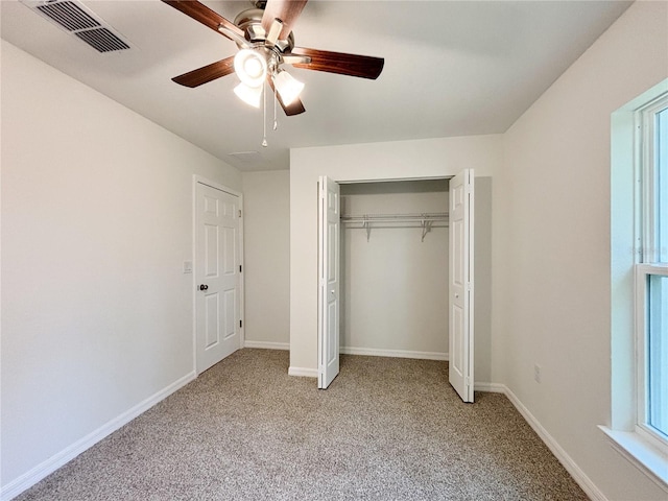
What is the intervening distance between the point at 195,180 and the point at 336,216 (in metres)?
1.51

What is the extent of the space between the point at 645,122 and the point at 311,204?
2413 mm

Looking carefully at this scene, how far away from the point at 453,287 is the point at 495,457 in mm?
1363

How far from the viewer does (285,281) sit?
394 cm

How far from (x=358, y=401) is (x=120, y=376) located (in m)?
1.89

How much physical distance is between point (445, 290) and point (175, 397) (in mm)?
3022

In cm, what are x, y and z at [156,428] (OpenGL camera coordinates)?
(-131, -131, -218)

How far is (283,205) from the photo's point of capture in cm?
393

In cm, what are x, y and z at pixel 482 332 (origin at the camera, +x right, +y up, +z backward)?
(141, -78, -280)

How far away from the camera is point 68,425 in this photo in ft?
6.04

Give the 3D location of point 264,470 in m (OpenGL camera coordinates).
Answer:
(-0.41, -1.31, -1.76)

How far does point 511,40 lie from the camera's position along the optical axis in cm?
151

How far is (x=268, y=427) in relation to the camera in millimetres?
2186

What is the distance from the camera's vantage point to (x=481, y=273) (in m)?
2.79

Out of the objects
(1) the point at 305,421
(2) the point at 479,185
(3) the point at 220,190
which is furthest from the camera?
(3) the point at 220,190

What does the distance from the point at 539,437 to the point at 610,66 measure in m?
2.28

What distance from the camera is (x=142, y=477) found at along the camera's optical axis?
1705 mm

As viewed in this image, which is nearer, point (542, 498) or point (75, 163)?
point (542, 498)

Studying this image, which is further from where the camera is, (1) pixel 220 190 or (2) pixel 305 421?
(1) pixel 220 190

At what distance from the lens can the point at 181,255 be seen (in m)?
2.87

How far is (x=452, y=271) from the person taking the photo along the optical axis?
2.86 meters

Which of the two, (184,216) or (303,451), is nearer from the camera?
(303,451)

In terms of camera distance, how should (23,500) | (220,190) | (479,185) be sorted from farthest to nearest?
(220,190) → (479,185) → (23,500)
